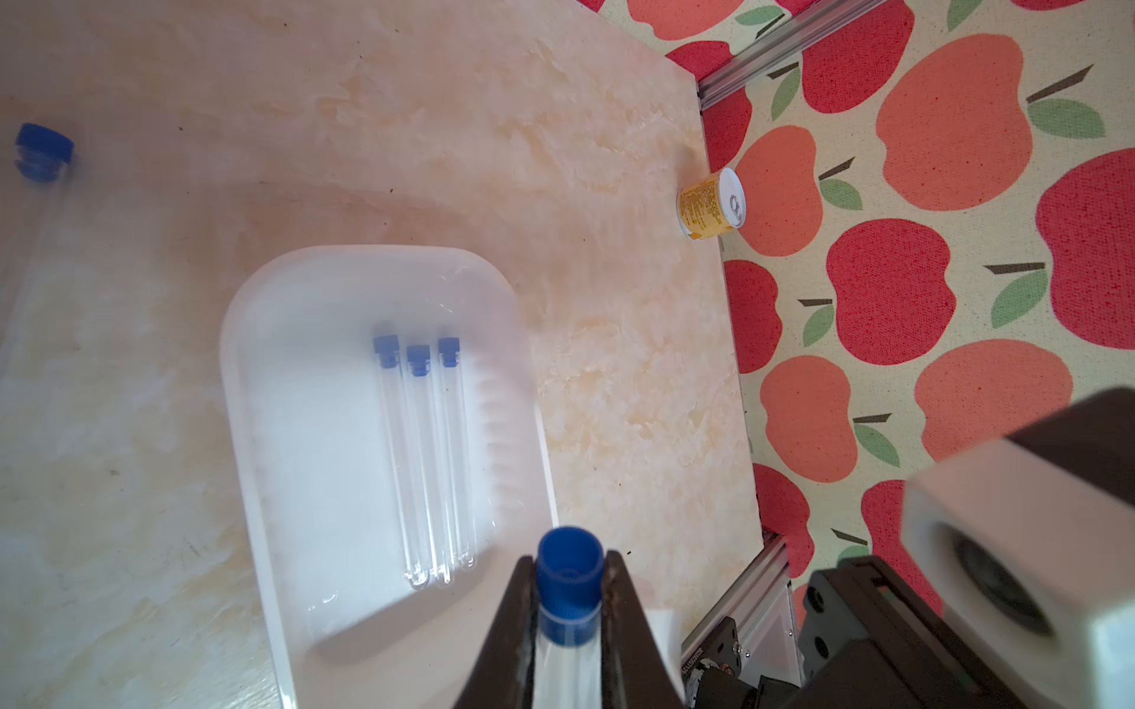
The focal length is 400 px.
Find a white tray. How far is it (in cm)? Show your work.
Position in the image: (263, 381)
Endpoints: (243, 501), (545, 450)
Apparent span = √((545 - 243)² + (501 - 450)²) = 306 px
Physical span ≈ 16.4 cm
Distance = focal length × physical span / apparent span = 400 × 16.4 / 306 = 21.4 cm
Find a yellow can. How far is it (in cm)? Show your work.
Position in the image: (712, 203)
Endpoints: (679, 225), (743, 191)
Apparent span = √((743 - 679)² + (225 - 191)²) = 72 px
Physical span ≈ 9.5 cm
Distance = focal length × physical span / apparent span = 400 × 9.5 / 72 = 52.8 cm
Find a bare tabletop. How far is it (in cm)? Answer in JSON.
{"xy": [429, 122], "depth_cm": 31.6}
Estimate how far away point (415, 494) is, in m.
0.277
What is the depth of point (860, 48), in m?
0.542
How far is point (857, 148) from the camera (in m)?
0.556
